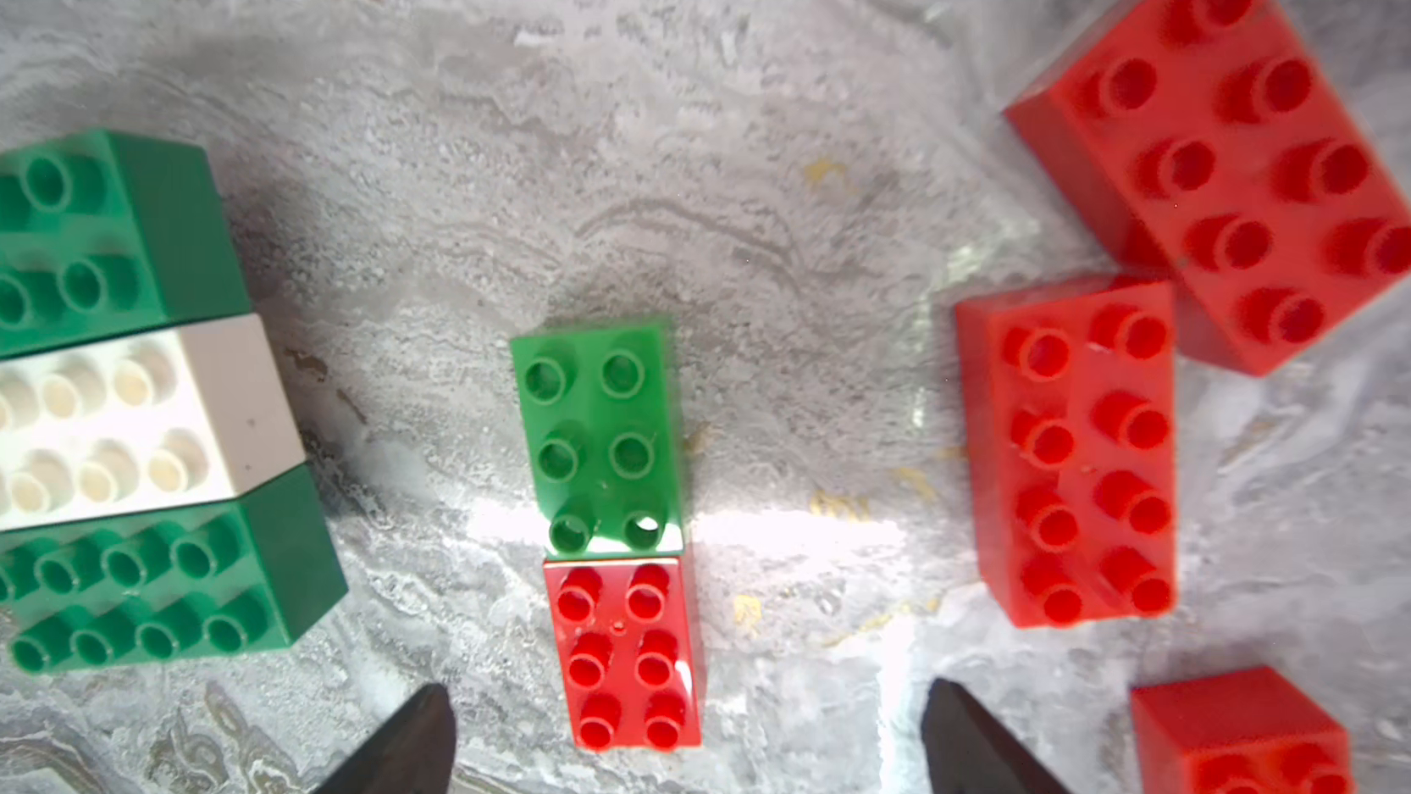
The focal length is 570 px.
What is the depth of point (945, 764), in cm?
8.9
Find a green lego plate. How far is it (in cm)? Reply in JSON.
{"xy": [594, 385], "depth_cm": 11.7}
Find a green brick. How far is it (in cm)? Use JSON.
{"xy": [58, 244], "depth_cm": 10.2}
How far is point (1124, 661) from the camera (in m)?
0.140
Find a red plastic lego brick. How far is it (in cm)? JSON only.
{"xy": [1187, 128], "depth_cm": 9.6}
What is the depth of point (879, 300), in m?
0.126
